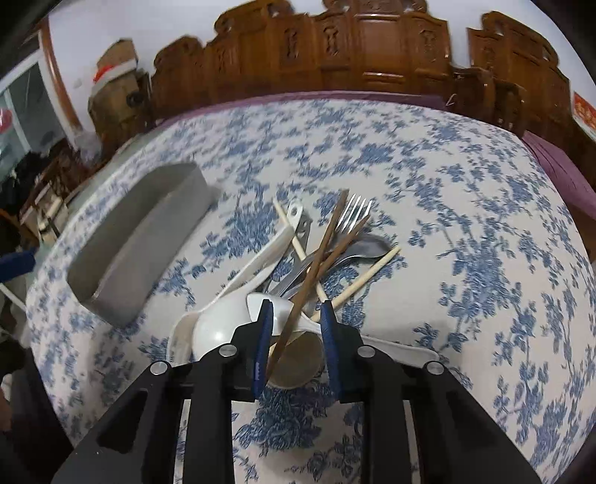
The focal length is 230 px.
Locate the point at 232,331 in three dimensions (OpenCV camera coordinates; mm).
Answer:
(-42, 52, 139)

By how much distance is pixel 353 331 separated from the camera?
0.09 m

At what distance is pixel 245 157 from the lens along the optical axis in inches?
13.40

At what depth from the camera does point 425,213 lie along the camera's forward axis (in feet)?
0.67

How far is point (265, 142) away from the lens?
0.36 m

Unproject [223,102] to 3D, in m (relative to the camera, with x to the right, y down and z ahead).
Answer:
(-0.472, -0.961, 1.208)

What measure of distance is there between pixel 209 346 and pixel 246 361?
0.08 meters

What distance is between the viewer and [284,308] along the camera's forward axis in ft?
0.49

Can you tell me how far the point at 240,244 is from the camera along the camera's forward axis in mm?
220

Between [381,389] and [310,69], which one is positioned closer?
[381,389]

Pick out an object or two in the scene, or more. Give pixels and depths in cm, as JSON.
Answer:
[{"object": "metal spoon", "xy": [367, 248], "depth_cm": 18.4}]

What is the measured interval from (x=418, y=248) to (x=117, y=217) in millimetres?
363

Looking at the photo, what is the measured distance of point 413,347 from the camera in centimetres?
13.0

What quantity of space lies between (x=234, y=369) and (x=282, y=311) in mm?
78

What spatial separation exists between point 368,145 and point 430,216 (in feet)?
0.53

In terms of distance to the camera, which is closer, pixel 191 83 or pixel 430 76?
pixel 430 76

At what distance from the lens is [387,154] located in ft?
0.92

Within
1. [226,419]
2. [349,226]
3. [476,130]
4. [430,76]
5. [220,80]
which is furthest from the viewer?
[220,80]
